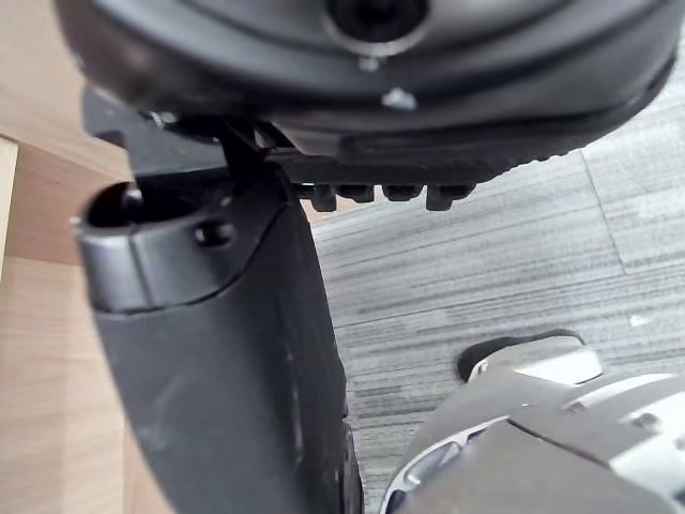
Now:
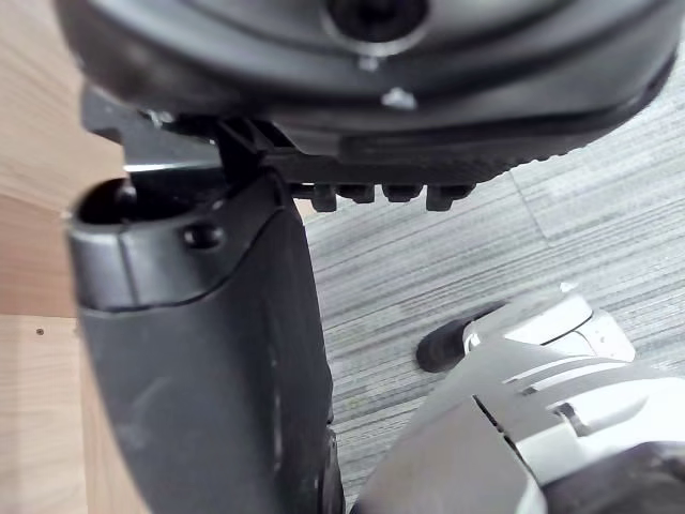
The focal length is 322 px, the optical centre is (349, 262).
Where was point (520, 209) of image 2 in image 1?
[598, 226]
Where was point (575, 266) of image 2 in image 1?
[651, 299]
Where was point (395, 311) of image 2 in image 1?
[440, 315]
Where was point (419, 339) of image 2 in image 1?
[462, 349]
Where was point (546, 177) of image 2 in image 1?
[634, 193]
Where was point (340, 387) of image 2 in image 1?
[375, 382]
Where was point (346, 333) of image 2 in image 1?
[386, 329]
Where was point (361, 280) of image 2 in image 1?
[408, 277]
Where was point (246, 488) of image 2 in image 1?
moved
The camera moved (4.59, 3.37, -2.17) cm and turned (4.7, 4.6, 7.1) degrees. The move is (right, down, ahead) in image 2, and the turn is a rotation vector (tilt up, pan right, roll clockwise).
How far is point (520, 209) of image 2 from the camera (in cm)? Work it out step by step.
Same point in image 1: (598, 226)
Lens distortion: small
With the camera's turn undone = (598, 226) rotated by (-4.7, -4.6, -7.1) degrees = (553, 227)
Parallax in x = 553 − 520 = 33 px
Pixels from centre = 553 − 349 = 204 px
Depth = (focal length × move right − pixels from centre × move ahead) ÷ parallax = (322 × 4.59 − 204 × (-2.17)) ÷ 33 = (1477.98 − (-442.68)) ÷ 33 = 1920.66 ÷ 33 = 58.2 cm
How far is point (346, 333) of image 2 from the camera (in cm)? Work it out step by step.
Same point in image 1: (386, 329)
Lens distortion: small
With the camera's turn undone = (386, 329) rotated by (-4.7, -4.6, -7.1) degrees = (370, 353)
Parallax in x = 370 − 346 = 24 px
Pixels from centre = 370 − 349 = 21 px
Depth = (focal length × move right − pixels from centre × move ahead) ÷ parallax = (322 × 4.59 − 21 × (-2.17)) ÷ 24 = (1477.98 − (-45.57)) ÷ 24 = 1523.55 ÷ 24 = 63.5 cm
